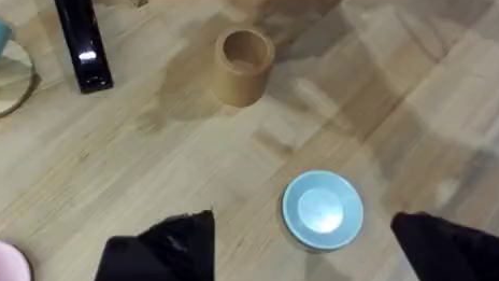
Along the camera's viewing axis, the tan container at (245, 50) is 15.9 inches out.
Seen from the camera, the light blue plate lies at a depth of 15.3 inches.
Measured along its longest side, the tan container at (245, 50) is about 3.0 inches.
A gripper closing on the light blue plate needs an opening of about 3.1 inches.
